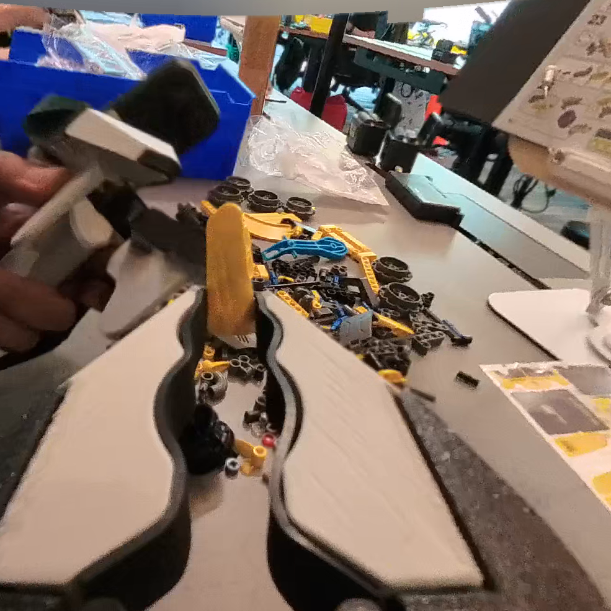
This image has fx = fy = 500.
Of the yellow curved plastic panel near (227, 257) and the spot at pixel (103, 344), the one with the larger depth is the spot at pixel (103, 344).
The distance from the camera to the spot at pixel (482, 87) comes out to 20 in.
Measured from the camera, the stand near (602, 263) is 19 in away.
Between the yellow curved plastic panel near (227, 257) and the stand near (602, 263), the distance is 18 in.
